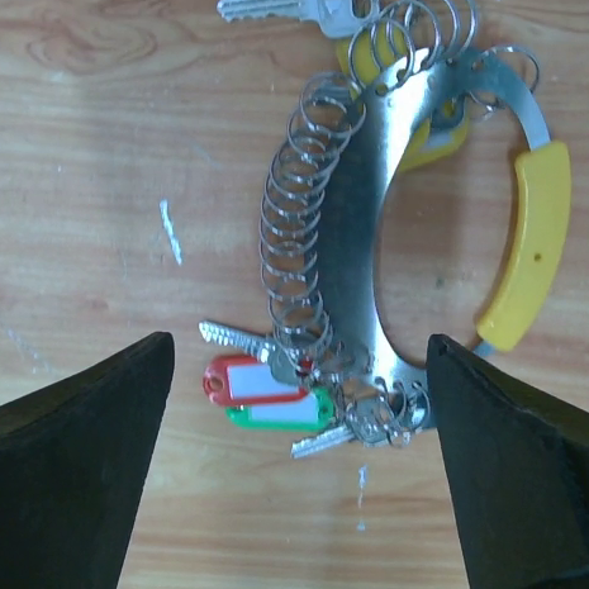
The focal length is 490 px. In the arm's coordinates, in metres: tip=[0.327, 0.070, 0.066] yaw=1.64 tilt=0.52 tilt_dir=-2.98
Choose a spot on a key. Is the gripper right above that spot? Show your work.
Key: at (324, 3)
Going straight down, the gripper lands at: (308, 289)
Gap right in the picture: about 0.005 m
Gap up in the picture: about 0.100 m
Picture right, in the arm's axes = (cos(yaw), sin(yaw)) = (cos(1.64), sin(1.64)) = (-0.069, 0.998)
Picture up, in the arm's axes = (-sin(yaw), cos(yaw)) = (-0.998, -0.069)
Move = gap right * picture right + gap up * picture up = 0.005 * (-0.069, 0.998) + 0.100 * (-0.998, -0.069) = (-0.100, -0.002) m
Target = tip + move = (0.327, 0.070) + (-0.100, -0.002) = (0.227, 0.068) m
Distance to move = sqrt((-0.100)^2 + (-0.002)^2) = 0.100 m
Lined up (within 0.02 m)? 0.100 >= 0.02, so no
